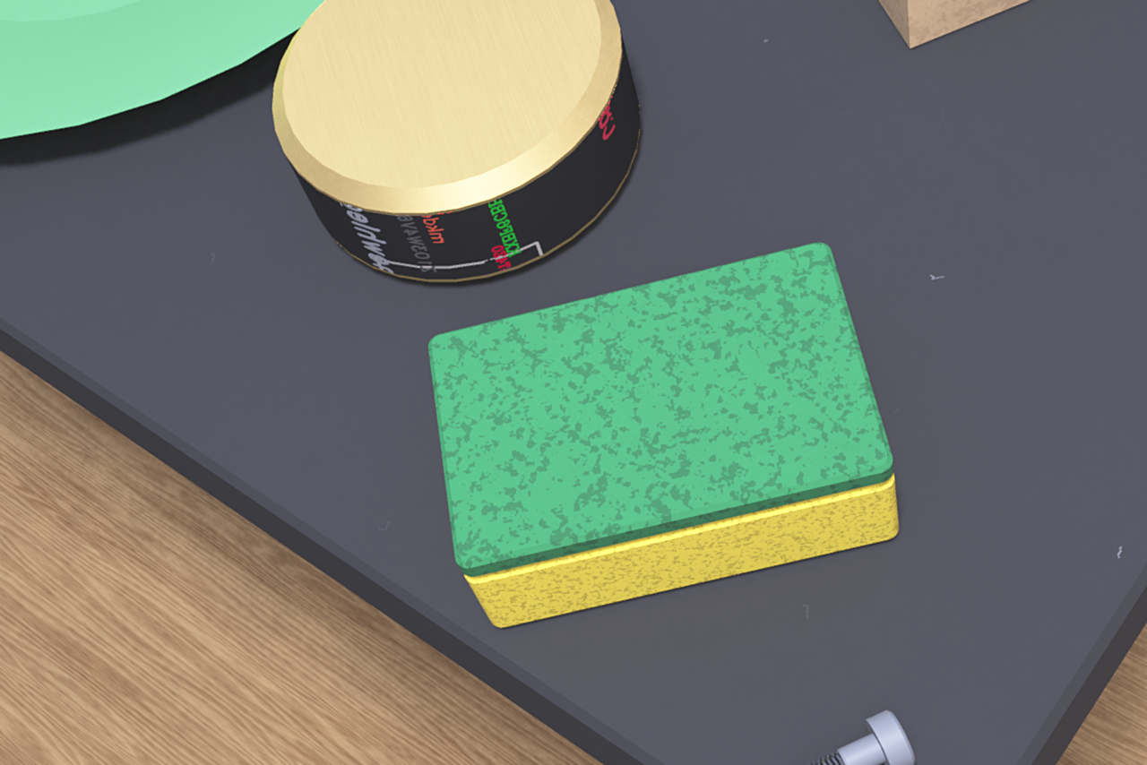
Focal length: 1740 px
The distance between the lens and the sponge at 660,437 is 345 mm.
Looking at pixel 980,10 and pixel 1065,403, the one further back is pixel 980,10.
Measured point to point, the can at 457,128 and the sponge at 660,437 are 95 mm apart.
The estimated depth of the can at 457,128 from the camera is 394 mm.
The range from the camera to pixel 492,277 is 414 mm.
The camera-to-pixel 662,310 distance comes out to 361 mm.
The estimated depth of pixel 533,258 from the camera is 408 mm.
